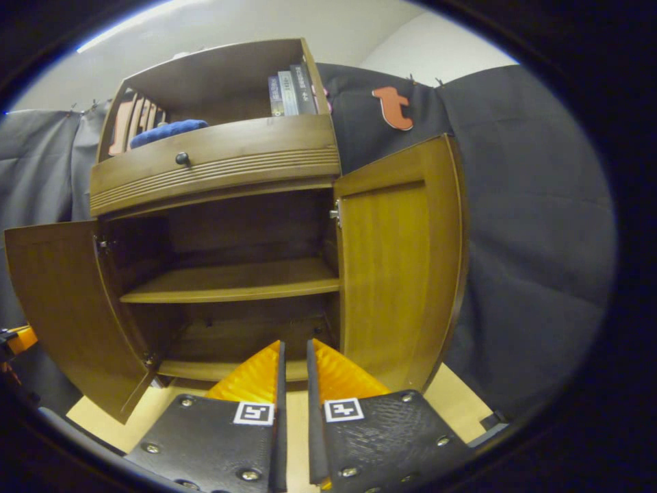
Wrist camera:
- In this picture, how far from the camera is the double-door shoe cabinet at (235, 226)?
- 64.2 centimeters.
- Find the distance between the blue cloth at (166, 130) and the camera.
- 30.4 centimeters.
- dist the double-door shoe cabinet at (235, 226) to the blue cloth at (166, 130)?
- 40.1 centimeters.
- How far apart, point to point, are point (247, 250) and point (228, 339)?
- 34.4 centimeters.
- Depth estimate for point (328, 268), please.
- 55.5 centimeters.
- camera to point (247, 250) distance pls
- 65.9 centimeters.
